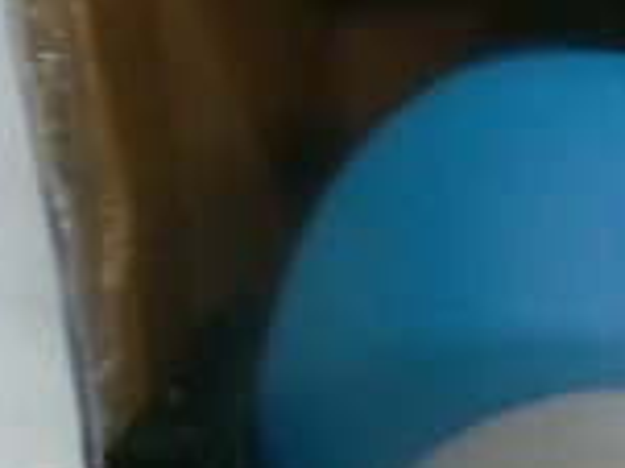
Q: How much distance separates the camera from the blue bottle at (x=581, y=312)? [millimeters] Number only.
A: 70
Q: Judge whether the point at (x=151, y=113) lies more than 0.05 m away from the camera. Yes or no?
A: yes
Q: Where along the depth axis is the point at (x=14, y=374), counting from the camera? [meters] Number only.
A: 0.287
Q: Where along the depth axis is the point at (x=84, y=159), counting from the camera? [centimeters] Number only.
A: 9.2
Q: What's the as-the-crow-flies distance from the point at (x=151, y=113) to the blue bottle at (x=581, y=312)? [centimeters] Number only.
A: 5.7
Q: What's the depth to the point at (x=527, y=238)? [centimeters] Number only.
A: 7.4
